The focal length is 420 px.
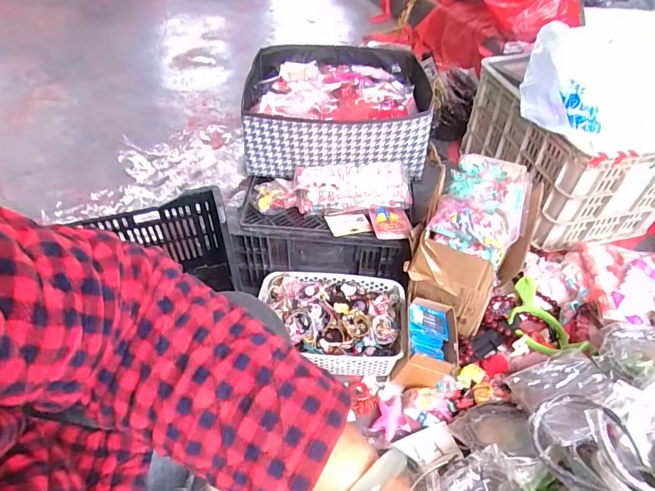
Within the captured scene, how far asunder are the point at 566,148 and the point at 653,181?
234 mm

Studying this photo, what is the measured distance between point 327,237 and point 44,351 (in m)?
0.68

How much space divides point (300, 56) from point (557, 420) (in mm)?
999

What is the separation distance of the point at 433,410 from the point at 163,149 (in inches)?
45.86

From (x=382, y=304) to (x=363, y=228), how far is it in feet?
0.54

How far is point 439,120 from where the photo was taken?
4.712ft

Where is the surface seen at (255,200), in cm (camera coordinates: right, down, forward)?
(-15.7, -9.8, 92.3)

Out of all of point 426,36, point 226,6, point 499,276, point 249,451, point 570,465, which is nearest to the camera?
point 249,451

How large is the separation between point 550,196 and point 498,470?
25.62 inches

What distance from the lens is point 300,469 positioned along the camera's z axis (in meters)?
0.25

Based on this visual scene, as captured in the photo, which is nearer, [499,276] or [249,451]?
[249,451]

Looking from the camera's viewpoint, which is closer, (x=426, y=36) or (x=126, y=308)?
(x=126, y=308)

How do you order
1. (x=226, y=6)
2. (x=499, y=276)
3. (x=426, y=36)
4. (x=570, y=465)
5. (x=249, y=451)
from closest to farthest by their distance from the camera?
(x=249, y=451)
(x=570, y=465)
(x=499, y=276)
(x=426, y=36)
(x=226, y=6)

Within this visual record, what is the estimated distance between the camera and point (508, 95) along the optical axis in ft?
3.61

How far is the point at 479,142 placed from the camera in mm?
1298

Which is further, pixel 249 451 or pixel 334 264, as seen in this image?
pixel 334 264

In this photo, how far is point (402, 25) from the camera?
202.1cm

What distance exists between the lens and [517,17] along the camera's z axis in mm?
1440

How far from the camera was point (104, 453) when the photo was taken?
0.33 metres

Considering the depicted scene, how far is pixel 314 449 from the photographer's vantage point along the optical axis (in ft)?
0.82

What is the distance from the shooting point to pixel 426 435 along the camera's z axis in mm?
765

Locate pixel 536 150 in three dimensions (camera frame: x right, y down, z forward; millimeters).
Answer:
(516, -236, 1047)

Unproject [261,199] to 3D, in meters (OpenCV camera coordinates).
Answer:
(-0.143, -0.100, 0.913)
